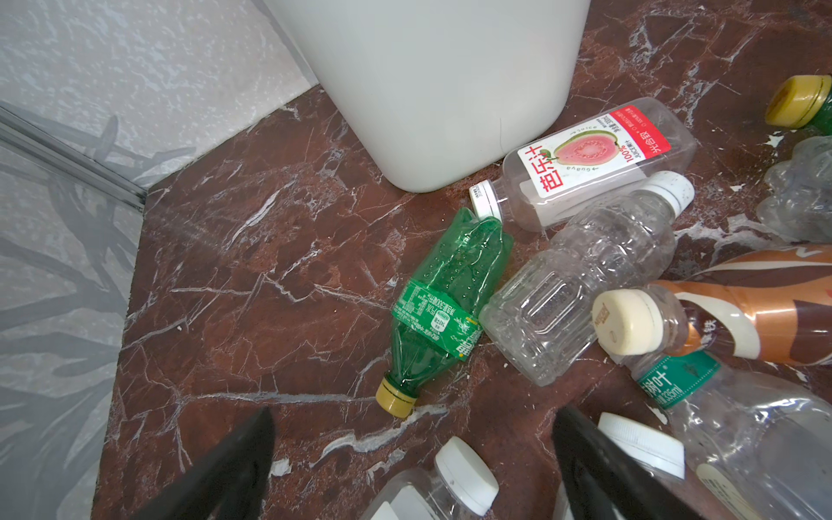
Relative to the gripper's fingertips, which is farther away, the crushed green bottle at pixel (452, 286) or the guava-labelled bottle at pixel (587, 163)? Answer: The guava-labelled bottle
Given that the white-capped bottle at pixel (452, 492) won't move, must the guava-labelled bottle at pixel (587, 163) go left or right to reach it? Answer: Left
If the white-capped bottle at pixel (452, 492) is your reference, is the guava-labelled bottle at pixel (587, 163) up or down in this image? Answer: Up
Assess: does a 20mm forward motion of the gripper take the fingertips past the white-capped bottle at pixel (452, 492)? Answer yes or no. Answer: No
